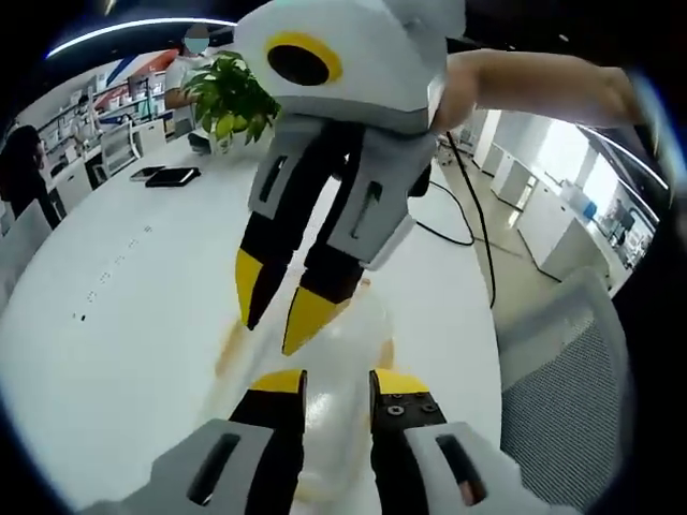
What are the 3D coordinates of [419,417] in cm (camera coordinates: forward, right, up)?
(6.3, 2.8, -5.3)

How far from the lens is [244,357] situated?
0.202 metres

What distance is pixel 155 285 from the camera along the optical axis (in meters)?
0.236

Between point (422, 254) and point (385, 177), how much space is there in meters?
0.286

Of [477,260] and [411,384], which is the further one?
[477,260]

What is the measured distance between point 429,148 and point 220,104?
572 millimetres

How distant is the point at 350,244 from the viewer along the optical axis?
0.097 metres

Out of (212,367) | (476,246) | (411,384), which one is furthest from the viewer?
(476,246)

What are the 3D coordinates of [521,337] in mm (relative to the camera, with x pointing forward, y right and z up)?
(230, 252, -100)

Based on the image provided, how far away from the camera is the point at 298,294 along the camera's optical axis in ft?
0.351

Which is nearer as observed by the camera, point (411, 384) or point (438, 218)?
point (411, 384)

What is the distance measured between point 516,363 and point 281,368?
0.307 m

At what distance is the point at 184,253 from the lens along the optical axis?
0.284 metres

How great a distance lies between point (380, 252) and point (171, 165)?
0.753 metres

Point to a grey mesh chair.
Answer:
(569, 397)

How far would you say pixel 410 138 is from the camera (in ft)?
0.268

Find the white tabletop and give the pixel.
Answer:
(130, 290)

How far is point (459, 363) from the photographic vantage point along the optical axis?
22.4cm

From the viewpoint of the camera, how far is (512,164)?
7.743ft
